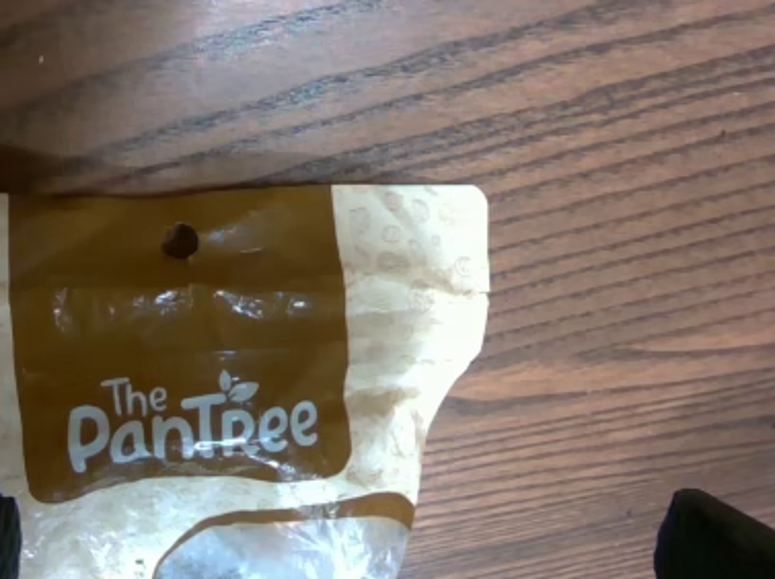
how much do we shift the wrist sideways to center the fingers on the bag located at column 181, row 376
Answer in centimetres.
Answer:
2.9cm left
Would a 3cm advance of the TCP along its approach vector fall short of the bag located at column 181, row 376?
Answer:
yep
